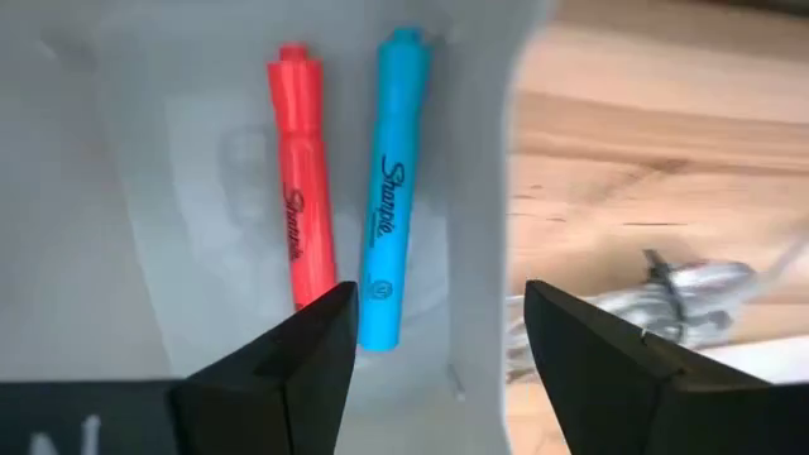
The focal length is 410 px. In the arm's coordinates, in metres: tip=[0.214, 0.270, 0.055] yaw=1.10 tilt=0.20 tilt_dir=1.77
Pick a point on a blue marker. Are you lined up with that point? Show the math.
Blue marker: at (391, 190)
Going straight down, the gripper lands at: (408, 242)
Error right in the picture ≈ -0.009 m
Error up in the picture ≈ 0.026 m
Picture right, in the arm's axes = (cos(yaw), sin(yaw)) = (cos(1.10), sin(1.10)) = (0.454, 0.891)
Picture up, in the arm's axes = (-sin(yaw), cos(yaw)) = (-0.891, 0.454)
Move = error right * picture right + error up * picture up = -0.009 * (0.454, 0.891) + 0.026 * (-0.891, 0.454) = (-0.027, 0.004) m
New position = tip + move = (0.214, 0.270) + (-0.027, 0.004) = (0.187, 0.274) m
Distance to move = sqrt((-0.027)^2 + 0.004^2) = 0.027 m
Lined up (within 0.02 m)? 0.027 >= 0.02, so no
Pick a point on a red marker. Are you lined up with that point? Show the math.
Red marker: at (300, 190)
Going straight down, the gripper lands at: (408, 242)
Error right in the picture ≈ -0.040 m
Error up in the picture ≈ 0.027 m
Picture right, in the arm's axes = (cos(yaw), sin(yaw)) = (cos(1.10), sin(1.10)) = (0.454, 0.891)
Picture up, in the arm's axes = (-sin(yaw), cos(yaw)) = (-0.891, 0.454)
Move = error right * picture right + error up * picture up = -0.040 * (0.454, 0.891) + 0.027 * (-0.891, 0.454) = (-0.042, -0.023) m
New position = tip + move = (0.214, 0.270) + (-0.042, -0.023) = (0.172, 0.247) m
Distance to move = sqrt((-0.042)^2 + (-0.023)^2) = 0.048 m
Lined up (within 0.02 m)? 0.048 >= 0.02, so no
